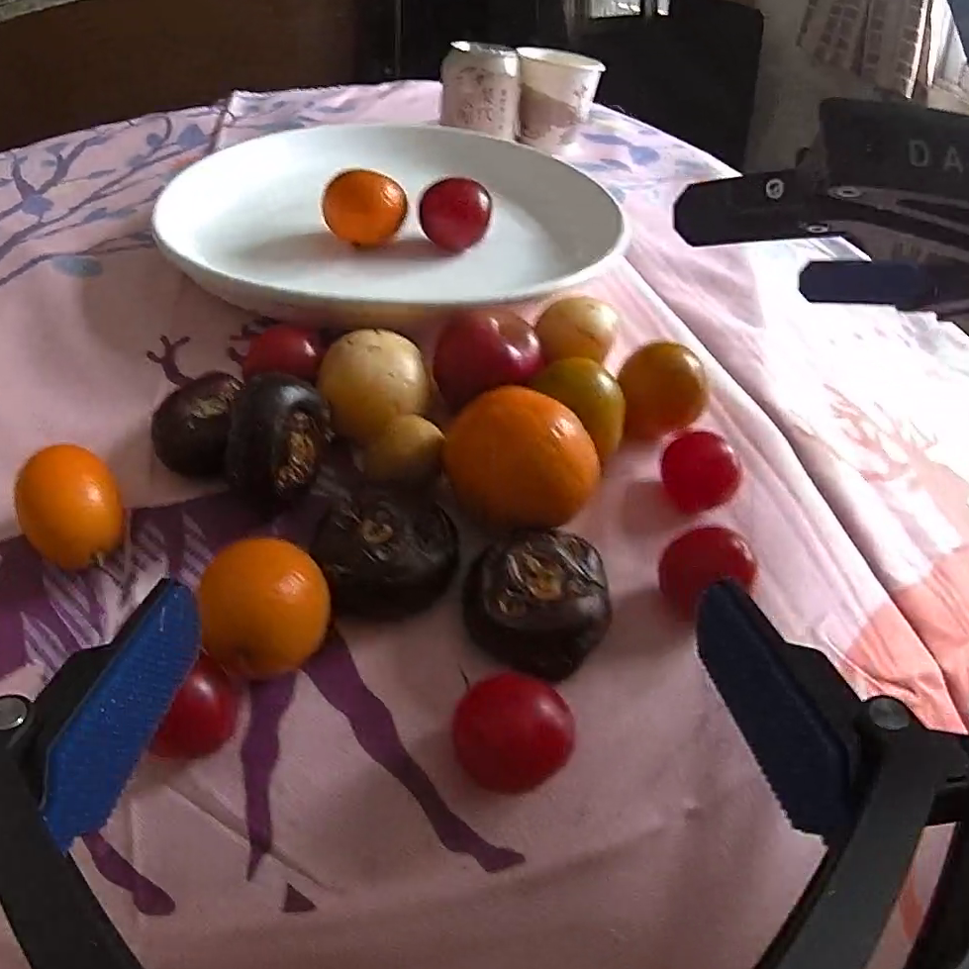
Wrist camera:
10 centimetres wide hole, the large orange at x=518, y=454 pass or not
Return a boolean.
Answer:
true
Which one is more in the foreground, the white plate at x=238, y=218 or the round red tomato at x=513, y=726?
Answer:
the round red tomato
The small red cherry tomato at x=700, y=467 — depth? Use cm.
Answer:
19.5 centimetres
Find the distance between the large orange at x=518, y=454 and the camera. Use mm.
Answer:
168 millimetres
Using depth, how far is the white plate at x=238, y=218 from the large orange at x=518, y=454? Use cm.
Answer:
24.4 centimetres
